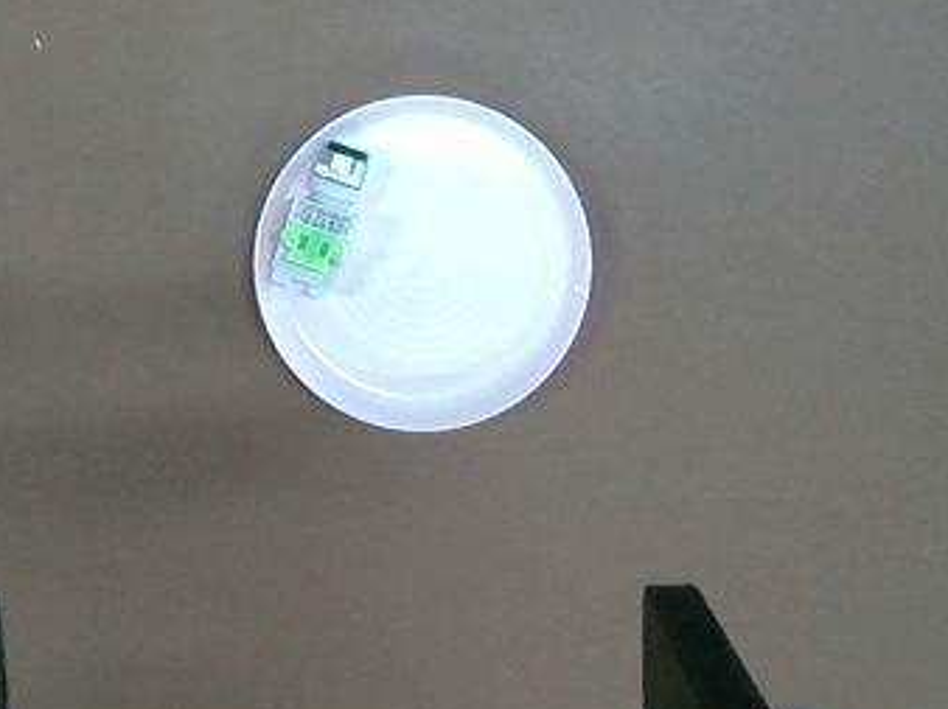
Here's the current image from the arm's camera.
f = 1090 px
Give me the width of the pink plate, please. 186 millimeters
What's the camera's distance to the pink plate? 608 millimeters
